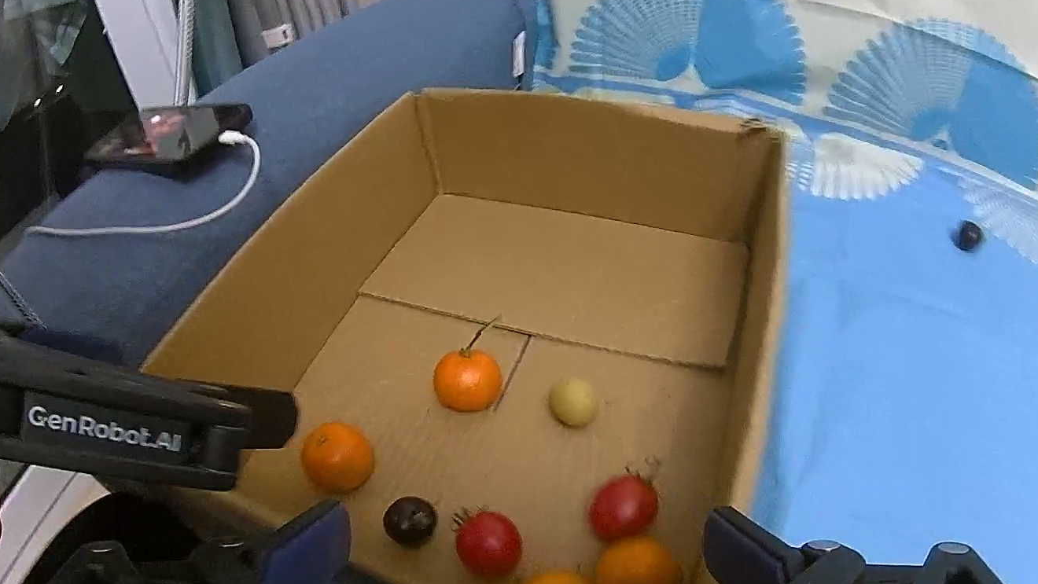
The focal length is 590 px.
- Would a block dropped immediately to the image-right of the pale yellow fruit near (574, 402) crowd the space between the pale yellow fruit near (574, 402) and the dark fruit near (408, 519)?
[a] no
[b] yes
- [a] no
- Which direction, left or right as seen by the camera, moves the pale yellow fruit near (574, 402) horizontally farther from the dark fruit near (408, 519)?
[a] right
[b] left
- [a] right
